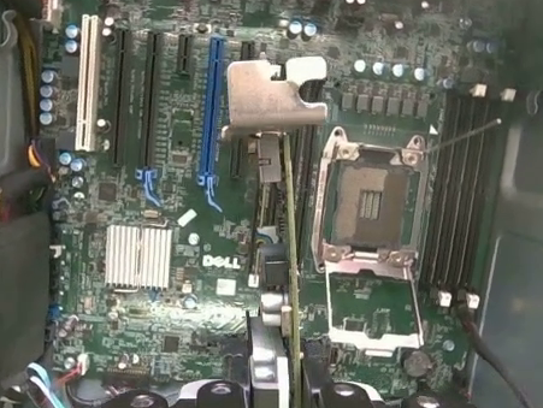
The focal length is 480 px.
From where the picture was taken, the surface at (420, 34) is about 32.7 centimetres away.
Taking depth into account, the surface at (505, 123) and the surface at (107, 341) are 31.9 centimetres apart.
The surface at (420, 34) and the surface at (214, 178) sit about 17.0 centimetres from each other.
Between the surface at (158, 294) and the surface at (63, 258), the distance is 7.1 centimetres.
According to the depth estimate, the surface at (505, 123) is 33.8 centimetres from the camera.
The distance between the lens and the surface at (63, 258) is 32.1 centimetres.
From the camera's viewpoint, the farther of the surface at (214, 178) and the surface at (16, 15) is the surface at (214, 178).
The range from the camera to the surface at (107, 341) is 33.1 centimetres.
